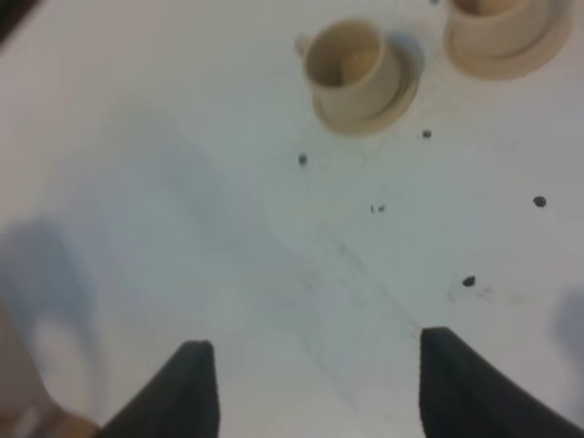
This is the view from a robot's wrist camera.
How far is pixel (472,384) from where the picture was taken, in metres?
0.091 m, roughly.

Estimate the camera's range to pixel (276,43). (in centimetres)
42.0 cm from the camera.

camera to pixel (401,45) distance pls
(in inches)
Pixel (401,45) sits about 14.5 in away.

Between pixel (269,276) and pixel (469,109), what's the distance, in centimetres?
About 15.9 cm.

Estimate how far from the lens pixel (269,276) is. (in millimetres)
Pixel (269,276) sits about 354 mm away.

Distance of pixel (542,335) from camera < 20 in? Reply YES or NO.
YES

